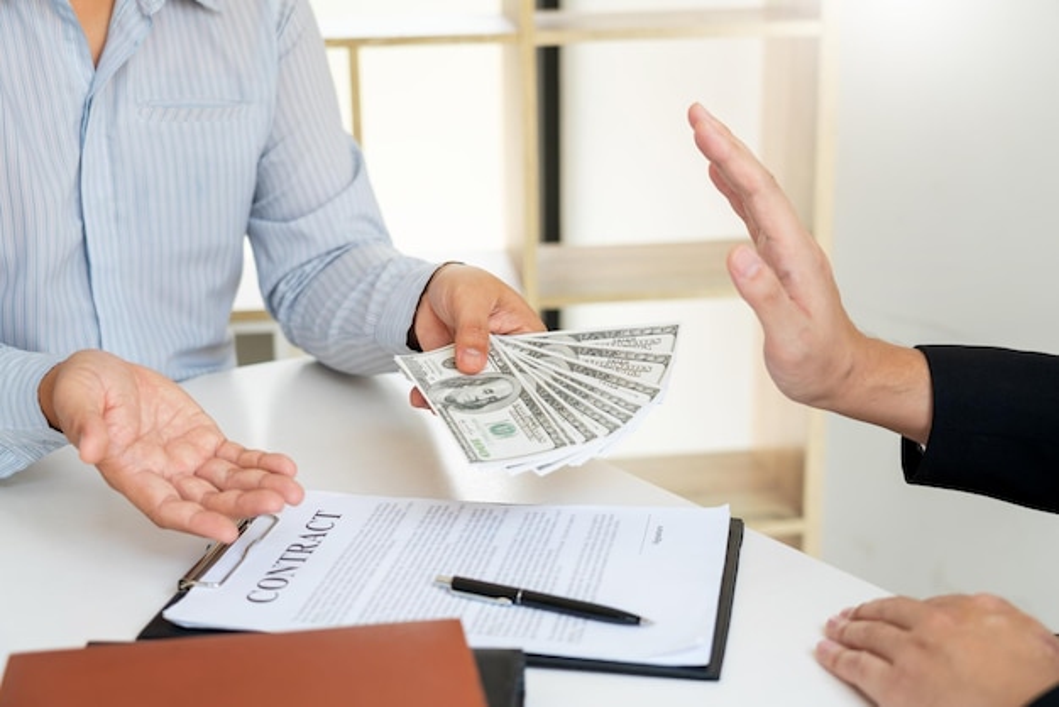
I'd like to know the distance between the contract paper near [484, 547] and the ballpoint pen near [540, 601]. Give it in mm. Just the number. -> 89
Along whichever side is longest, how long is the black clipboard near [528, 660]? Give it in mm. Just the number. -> 304
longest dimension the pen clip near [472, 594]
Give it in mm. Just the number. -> 43
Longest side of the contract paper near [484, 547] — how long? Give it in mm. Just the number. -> 306
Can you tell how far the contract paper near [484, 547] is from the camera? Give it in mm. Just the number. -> 1108
